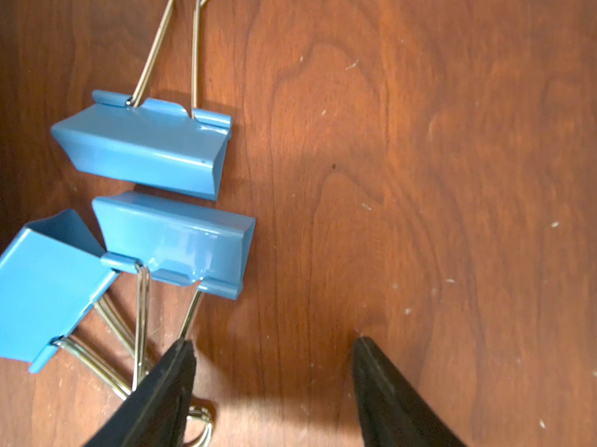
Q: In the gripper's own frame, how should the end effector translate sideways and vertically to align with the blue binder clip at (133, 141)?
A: Left 4.6 centimetres; up 6.6 centimetres.
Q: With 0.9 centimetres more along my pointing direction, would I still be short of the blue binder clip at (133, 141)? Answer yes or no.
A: Yes.
